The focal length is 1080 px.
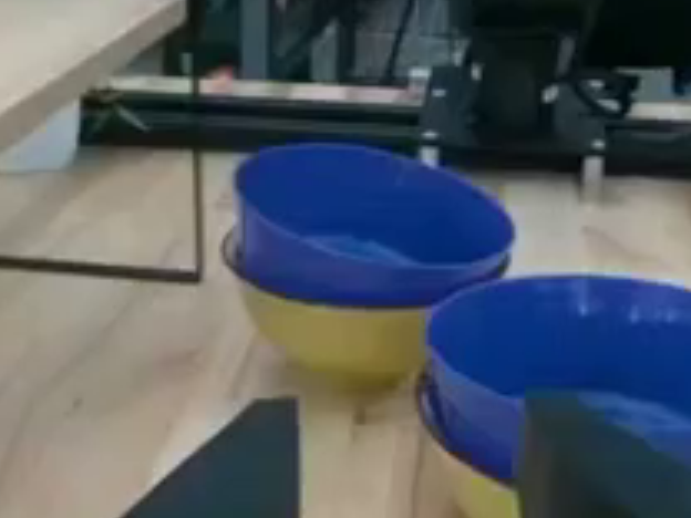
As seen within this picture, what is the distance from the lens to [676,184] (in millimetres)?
724

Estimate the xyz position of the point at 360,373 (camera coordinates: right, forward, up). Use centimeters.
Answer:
(0.6, 42.8, -4.6)

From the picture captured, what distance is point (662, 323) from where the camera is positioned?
14.92 inches

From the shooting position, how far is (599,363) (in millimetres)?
392

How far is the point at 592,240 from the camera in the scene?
24.61 inches

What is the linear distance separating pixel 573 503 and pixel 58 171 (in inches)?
26.54

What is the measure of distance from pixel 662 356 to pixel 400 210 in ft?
0.531

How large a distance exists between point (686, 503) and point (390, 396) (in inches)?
14.97

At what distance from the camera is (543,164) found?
73.5cm

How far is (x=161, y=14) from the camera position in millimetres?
466

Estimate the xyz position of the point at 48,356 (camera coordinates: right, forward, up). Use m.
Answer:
(-0.135, 0.484, -0.044)

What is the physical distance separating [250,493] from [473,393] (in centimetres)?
23.0

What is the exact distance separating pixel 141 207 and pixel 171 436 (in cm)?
26.6

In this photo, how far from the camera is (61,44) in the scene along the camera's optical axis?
0.397 m

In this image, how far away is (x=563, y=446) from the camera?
94 mm

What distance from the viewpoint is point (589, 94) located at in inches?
29.20

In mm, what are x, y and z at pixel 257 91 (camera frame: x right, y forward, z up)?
(-72, 875, 136)
